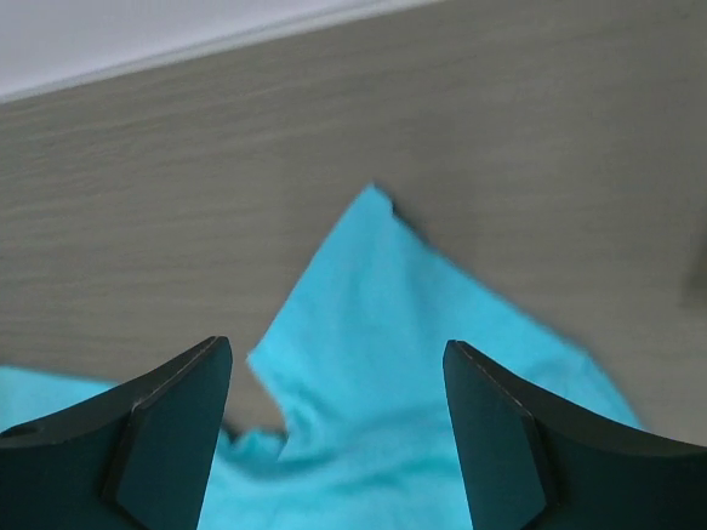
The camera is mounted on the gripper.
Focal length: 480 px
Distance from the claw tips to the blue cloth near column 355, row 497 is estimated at 0.234 m.
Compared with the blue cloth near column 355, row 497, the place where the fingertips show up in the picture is higher.
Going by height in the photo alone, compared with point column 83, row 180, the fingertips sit lower.
